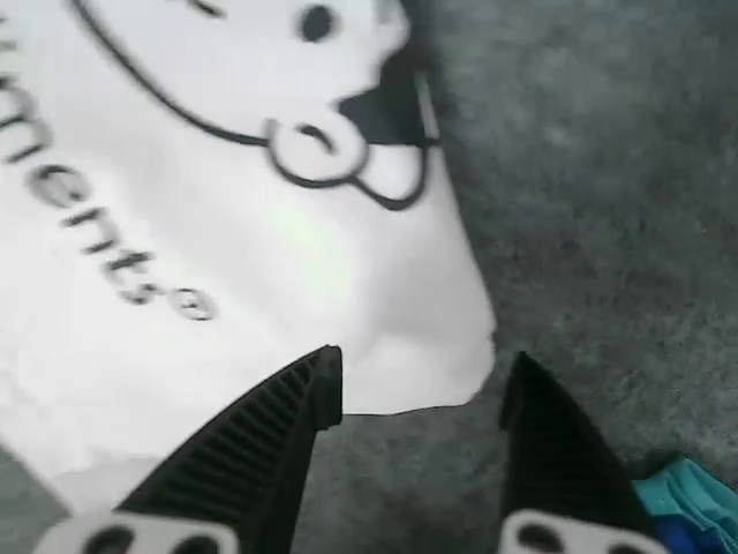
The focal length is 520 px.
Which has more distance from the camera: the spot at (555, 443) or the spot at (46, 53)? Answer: the spot at (46, 53)
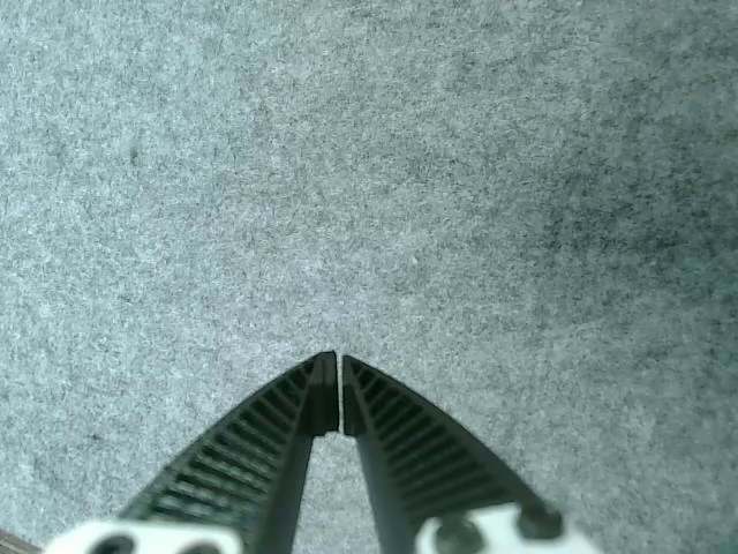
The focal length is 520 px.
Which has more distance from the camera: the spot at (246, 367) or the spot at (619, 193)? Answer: the spot at (246, 367)
